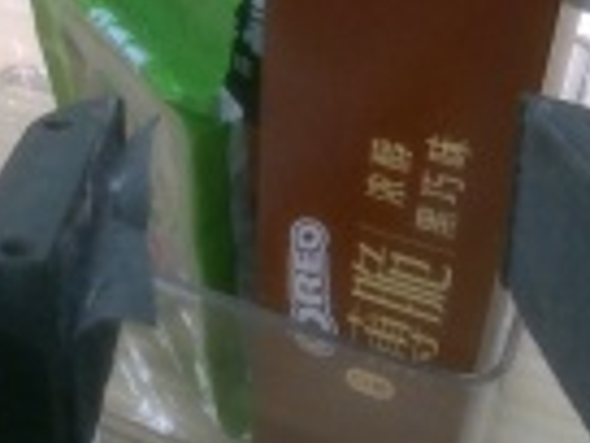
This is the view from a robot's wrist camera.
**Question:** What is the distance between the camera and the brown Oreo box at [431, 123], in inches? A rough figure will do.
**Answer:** 7 inches.

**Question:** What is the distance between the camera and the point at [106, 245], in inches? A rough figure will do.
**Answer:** 4 inches.

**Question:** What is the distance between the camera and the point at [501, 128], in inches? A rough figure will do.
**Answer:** 7 inches.

